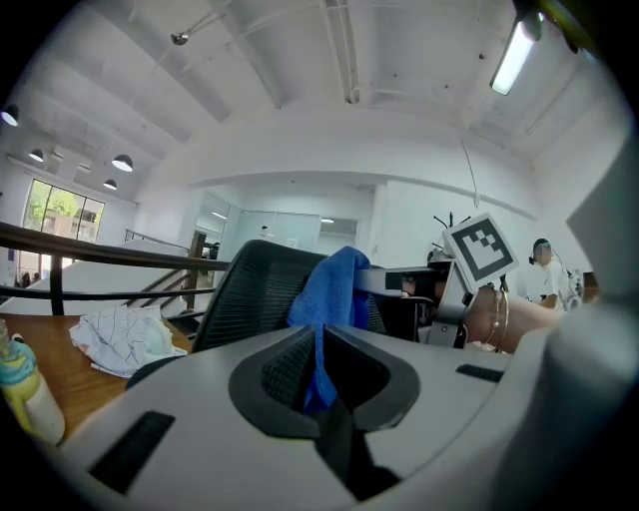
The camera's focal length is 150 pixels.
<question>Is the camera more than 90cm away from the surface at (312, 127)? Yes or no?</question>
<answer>Yes</answer>
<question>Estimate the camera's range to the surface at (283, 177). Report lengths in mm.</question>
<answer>1836</answer>
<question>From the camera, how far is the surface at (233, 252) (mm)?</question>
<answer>4026</answer>
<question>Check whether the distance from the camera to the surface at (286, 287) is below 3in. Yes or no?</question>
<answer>No</answer>
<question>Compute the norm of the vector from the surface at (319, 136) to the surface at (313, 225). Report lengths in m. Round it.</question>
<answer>2.16</answer>
